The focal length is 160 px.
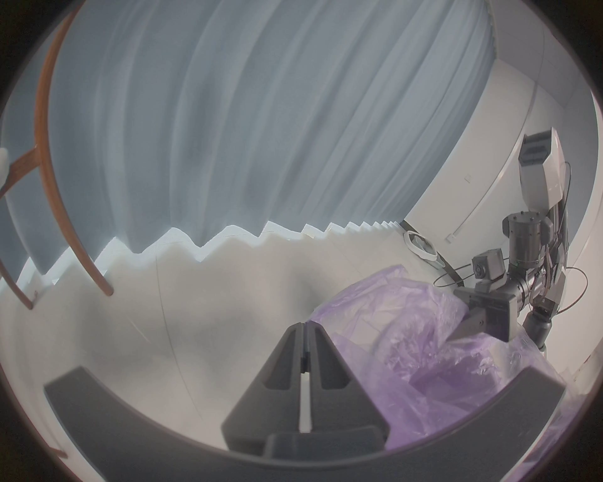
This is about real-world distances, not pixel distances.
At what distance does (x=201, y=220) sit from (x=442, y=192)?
7.251ft

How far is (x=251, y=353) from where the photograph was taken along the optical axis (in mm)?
353

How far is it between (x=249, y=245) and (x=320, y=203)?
39.0 cm

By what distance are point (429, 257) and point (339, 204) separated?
49.63 inches

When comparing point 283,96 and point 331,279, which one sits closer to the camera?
point 283,96

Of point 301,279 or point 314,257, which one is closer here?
point 301,279

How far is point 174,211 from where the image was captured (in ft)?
1.421

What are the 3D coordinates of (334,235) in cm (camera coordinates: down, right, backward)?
(-3.5, 20.4, -96.8)

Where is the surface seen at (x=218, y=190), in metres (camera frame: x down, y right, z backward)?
(-0.142, -0.230, -0.413)

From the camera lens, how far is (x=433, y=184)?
4.930 ft

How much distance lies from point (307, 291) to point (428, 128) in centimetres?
115.1

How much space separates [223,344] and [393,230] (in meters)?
1.764

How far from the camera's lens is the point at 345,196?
2.478 ft

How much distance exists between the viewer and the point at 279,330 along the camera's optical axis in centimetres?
43.3

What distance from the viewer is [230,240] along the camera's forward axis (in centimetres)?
60.3

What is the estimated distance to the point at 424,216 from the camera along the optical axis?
5.420 ft

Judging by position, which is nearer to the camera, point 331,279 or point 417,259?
point 331,279

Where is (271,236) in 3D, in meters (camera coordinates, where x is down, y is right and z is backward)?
(-0.020, -0.133, -0.720)

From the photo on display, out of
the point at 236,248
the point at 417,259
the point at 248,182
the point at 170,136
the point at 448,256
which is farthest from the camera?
the point at 448,256

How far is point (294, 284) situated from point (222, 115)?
1.764 feet

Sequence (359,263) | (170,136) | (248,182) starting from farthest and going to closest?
(359,263)
(248,182)
(170,136)

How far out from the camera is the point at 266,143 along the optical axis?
434 mm

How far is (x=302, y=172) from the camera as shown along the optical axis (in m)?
0.600
